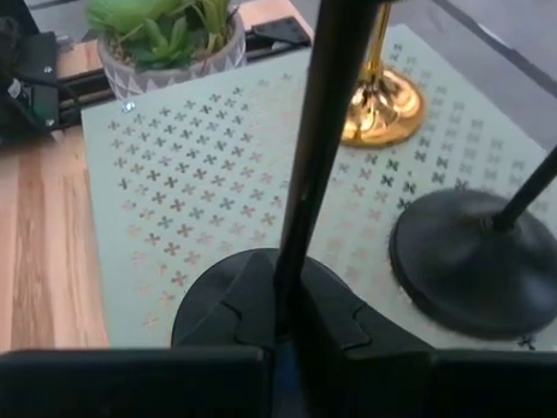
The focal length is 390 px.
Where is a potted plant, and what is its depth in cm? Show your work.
Pixel: (169, 28)
Edges: (98, 45), (233, 10)
Span in pixels = √((233 - 98)² + (45 - 10)²) = 139 px
Physical span ≈ 11.8 cm
Depth = focal length · physical span / span in pixels = 390 · 11.8 / 139 = 33.1 cm
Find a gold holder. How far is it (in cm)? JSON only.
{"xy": [385, 112], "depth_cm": 20.8}
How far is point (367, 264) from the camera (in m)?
0.17
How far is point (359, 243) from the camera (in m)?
0.17
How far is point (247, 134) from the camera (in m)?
0.22
